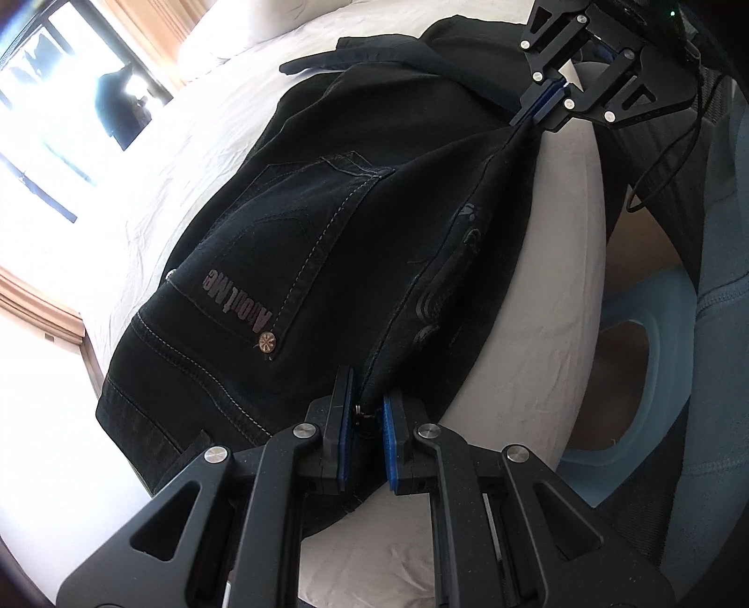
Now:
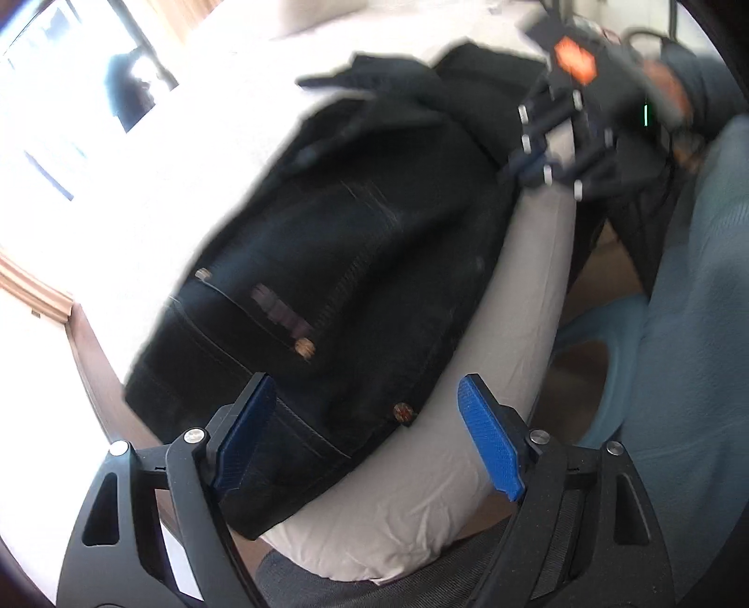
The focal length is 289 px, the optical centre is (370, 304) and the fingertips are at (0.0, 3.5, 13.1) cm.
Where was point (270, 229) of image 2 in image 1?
[240, 215]
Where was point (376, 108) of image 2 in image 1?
[355, 72]
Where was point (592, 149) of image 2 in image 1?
[614, 74]
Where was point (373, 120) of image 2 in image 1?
[351, 83]
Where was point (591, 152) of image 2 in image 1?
[614, 76]
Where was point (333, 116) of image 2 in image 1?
[313, 92]
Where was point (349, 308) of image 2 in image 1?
[318, 291]
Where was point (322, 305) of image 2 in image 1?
[286, 289]
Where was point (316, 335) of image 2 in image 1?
[279, 326]
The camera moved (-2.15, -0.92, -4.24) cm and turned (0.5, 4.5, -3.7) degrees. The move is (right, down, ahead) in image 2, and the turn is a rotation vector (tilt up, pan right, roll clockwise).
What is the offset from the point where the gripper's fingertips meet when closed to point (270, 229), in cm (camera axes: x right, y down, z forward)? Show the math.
Match in image 1: (240, 215)
Lens distortion: too large to triangulate
Depth by eye ≈ 21.1 cm
Right of the camera ≈ -7.8 cm
Down from the camera ≈ -5.8 cm
Offset = (right, down, depth) − fingertips = (-7.8, -5.8, 21.1) − (0.0, 3.5, 13.1) = (-7.8, -9.3, 8.0) cm
Would the fingertips close on that exact spot? no
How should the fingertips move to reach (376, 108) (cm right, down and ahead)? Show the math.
Match in image 1: (355, 72)
Lens distortion: too large to triangulate
Depth by eye ≈ 24.7 cm
Right of the camera ≈ 0.6 cm
Down from the camera ≈ -20.0 cm
Offset = (right, down, depth) − fingertips = (0.6, -20.0, 24.7) − (0.0, 3.5, 13.1) = (0.6, -23.5, 11.6) cm
Would the fingertips close on that exact spot? no
